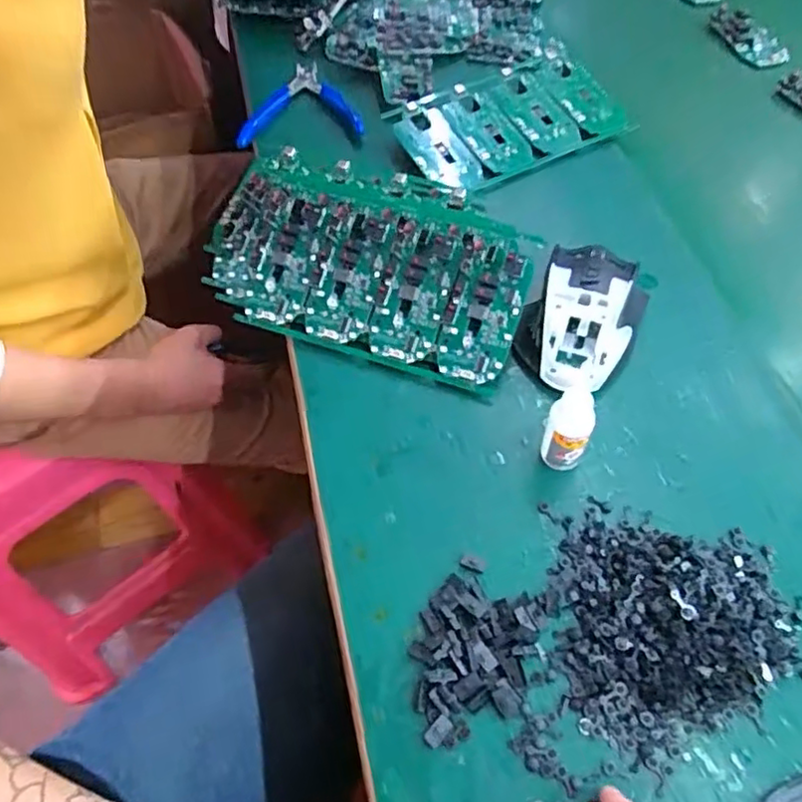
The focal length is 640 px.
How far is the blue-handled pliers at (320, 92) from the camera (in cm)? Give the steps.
Edges: (238, 133), (364, 128)
True size across the line of sight ≈ 11.5 cm
Size in pixels = √((364 − 238)² + (133 − 128)²) = 126 px
Distance from the camera = focal length × true size / size in pixels = 640 × 11.5 / 126 = 58.4 cm
